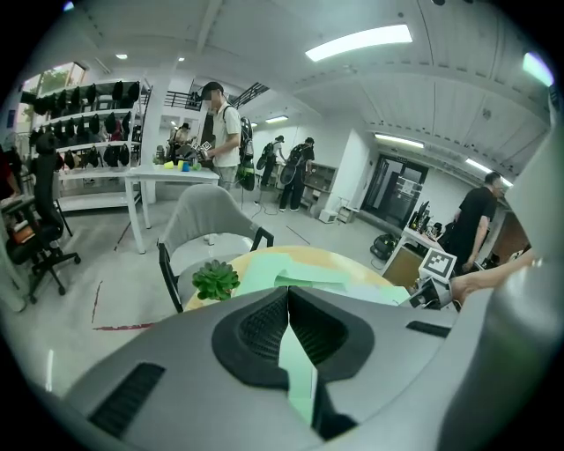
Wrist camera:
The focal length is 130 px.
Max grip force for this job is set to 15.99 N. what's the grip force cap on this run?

15.99 N

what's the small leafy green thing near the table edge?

a small succulent-like plant

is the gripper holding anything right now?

No, nothing is visibly held between the gripper's fingers.

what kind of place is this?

an indoor workshop or lab

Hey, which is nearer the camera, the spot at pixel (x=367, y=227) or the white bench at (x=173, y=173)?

the white bench at (x=173, y=173)

